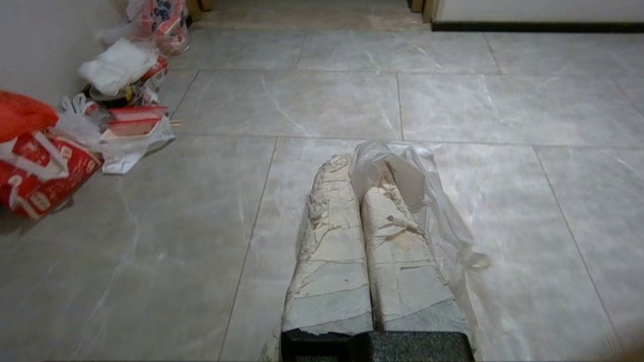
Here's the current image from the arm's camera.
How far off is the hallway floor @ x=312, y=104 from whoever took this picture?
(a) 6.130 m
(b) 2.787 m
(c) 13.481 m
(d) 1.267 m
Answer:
d
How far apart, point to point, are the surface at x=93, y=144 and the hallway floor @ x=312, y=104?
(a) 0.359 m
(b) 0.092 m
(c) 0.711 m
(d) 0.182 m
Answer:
c
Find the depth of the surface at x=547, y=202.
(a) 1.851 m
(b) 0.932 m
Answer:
b
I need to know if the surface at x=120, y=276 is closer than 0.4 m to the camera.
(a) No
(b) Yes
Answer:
a
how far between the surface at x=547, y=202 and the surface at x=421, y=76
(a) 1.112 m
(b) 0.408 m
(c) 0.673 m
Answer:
c
